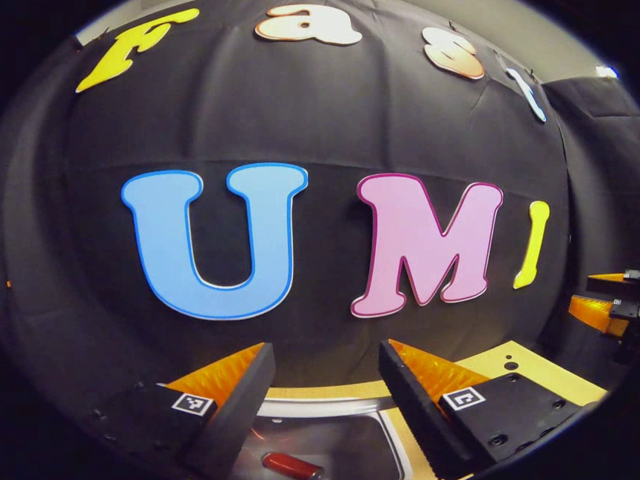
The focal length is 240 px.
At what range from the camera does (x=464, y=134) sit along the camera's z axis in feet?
1.290

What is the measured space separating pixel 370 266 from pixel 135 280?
461mm

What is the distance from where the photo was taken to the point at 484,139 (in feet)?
1.318

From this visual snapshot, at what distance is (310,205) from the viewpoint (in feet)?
1.250

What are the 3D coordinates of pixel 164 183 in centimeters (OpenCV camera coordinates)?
(-26.0, -10.8, 32.4)

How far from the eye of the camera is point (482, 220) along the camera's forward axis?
17.05 inches

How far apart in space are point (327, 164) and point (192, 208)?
0.782 ft

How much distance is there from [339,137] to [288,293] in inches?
12.56

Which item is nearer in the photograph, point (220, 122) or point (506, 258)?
point (220, 122)

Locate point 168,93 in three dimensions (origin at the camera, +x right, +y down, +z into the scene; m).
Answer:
(-0.283, -0.308, 0.287)

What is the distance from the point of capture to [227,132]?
33.3cm

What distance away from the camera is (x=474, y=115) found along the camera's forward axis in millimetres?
388

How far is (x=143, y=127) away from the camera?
293 mm

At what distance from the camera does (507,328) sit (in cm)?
55.7

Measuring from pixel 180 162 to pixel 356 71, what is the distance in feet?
1.232

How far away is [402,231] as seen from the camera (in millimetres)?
412

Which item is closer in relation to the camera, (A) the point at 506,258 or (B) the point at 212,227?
(B) the point at 212,227

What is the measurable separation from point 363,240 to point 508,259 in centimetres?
43.1

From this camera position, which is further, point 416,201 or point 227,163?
point 416,201

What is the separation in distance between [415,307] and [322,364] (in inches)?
10.16

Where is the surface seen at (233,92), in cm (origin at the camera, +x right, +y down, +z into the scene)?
(-15.3, -29.3, 31.9)
